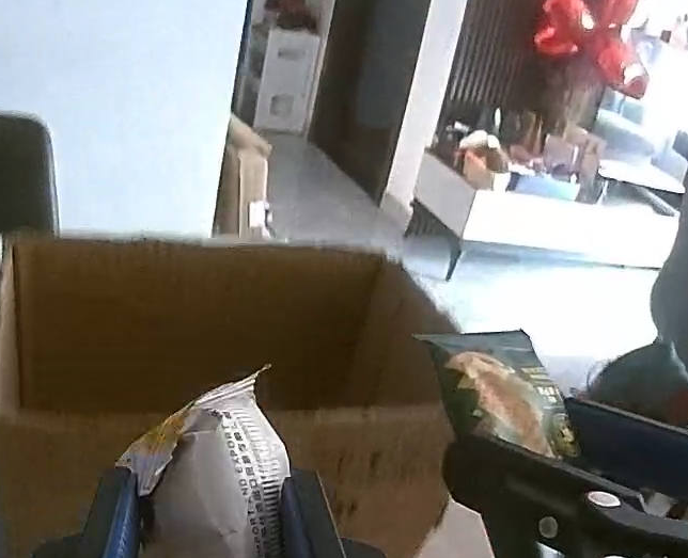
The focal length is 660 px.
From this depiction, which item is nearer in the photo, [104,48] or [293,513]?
[293,513]

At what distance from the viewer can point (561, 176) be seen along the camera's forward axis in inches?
98.52

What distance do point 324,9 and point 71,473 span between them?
3610 millimetres

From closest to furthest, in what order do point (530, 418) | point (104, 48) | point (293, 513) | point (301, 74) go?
1. point (293, 513)
2. point (530, 418)
3. point (104, 48)
4. point (301, 74)

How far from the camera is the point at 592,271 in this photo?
9.676 feet

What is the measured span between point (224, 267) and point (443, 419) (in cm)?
16.0

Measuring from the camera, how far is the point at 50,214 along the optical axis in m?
0.668

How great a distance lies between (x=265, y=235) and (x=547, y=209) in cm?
129.2

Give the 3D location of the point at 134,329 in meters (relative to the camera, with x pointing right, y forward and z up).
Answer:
(-0.124, 0.376, -0.030)

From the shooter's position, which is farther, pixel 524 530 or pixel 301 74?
pixel 301 74

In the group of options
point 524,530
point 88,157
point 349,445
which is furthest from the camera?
point 88,157

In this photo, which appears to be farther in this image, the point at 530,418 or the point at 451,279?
the point at 451,279

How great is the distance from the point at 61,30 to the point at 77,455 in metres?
1.218

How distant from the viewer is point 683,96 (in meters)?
3.043

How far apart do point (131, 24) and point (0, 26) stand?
275 mm

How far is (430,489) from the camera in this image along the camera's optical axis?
318 millimetres

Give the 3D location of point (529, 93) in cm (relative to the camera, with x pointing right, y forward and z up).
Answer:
(80.7, 264.4, 78.1)

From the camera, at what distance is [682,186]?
3.302 m

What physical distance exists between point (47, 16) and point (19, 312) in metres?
1.073

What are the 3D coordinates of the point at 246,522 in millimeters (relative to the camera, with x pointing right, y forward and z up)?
(-17, 111, -44)

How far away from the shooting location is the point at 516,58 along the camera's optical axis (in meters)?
2.544

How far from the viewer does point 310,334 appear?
16.67 inches

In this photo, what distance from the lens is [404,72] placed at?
2958 millimetres
